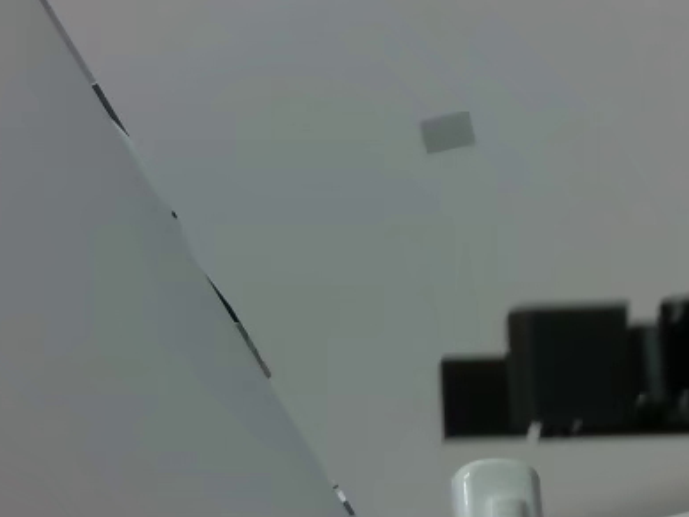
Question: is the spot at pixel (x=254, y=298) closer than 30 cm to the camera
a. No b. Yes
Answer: a.

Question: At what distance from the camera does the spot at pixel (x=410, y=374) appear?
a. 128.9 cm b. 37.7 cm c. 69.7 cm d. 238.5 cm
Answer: c.

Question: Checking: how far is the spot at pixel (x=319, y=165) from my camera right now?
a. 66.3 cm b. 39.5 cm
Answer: a.

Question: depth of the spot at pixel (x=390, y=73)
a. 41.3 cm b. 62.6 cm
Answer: b.

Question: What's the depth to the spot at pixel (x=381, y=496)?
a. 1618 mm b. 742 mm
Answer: b.

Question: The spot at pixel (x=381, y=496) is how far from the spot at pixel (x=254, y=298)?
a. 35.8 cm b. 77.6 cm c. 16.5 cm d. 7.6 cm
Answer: c.

